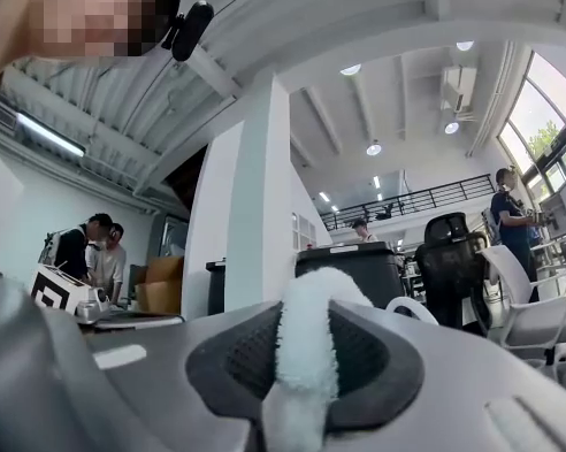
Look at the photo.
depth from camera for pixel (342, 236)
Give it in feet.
18.4 feet
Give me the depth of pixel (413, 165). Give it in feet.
16.9 feet
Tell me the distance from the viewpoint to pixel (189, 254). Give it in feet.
4.6 feet
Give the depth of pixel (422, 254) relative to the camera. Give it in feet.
2.7 feet
